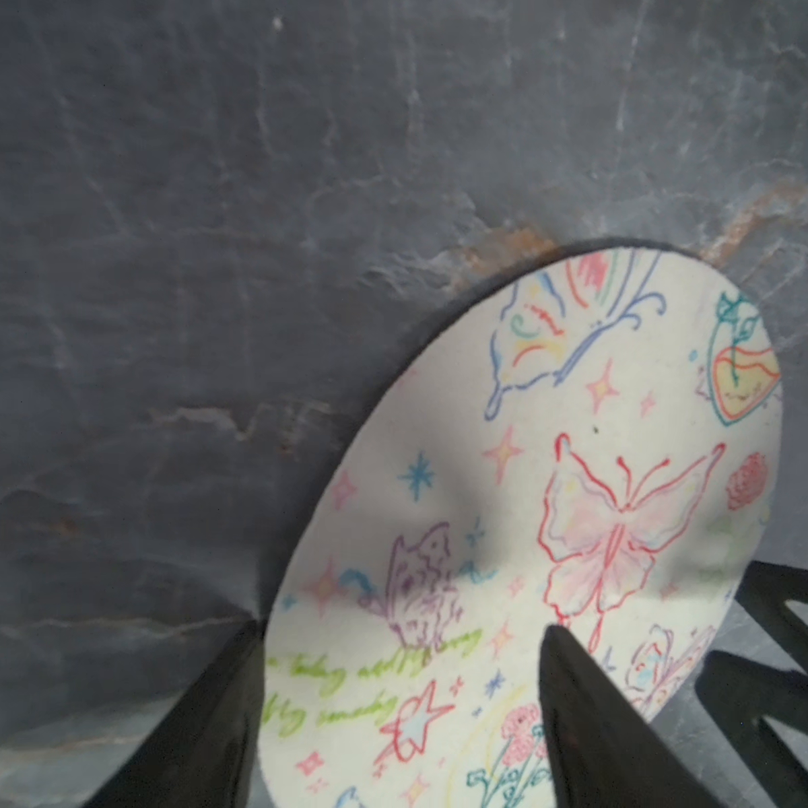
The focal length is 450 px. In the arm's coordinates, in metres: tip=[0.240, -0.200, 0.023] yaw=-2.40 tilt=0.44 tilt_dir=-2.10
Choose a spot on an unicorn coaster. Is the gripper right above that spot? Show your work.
Unicorn coaster: at (552, 483)
Where the gripper would land: (371, 624)
Offset right in the picture ~ 0.047 m
Offset up in the picture ~ 0.023 m
Picture right, in the arm's axes = (cos(yaw), sin(yaw)) = (cos(-2.40), sin(-2.40)) = (-0.737, -0.675)
Picture up, in the arm's axes = (-sin(yaw), cos(yaw)) = (0.675, -0.737)
Move = offset right * picture right + offset up * picture up = 0.047 * (-0.737, -0.675) + 0.023 * (0.675, -0.737) = (-0.019, -0.049) m
Target = tip + move = (0.240, -0.200) + (-0.019, -0.049) = (0.221, -0.249) m
Length of the move = sqrt((-0.019)**2 + (-0.049)**2) = 0.053 m
Lined up (within 0.02 m)? 0.053 >= 0.02, so no
